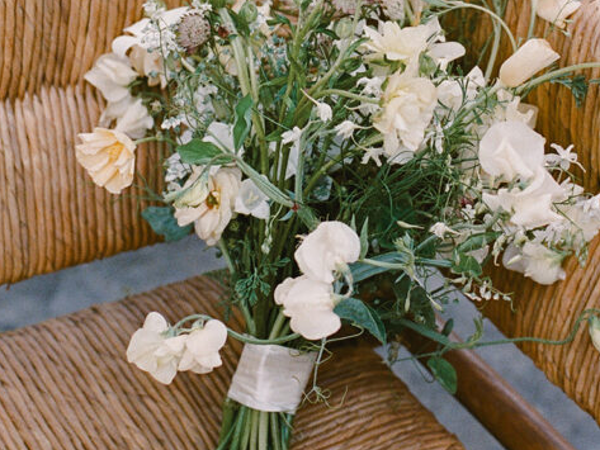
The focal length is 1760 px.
From the viewpoint of this photo, the bridal bouquet is 1018 mm away.
Seen from the camera, the white ribbon wrap lies at a depth of 1038 mm.
Measured across, the white ribbon wrap comes to 51 mm.
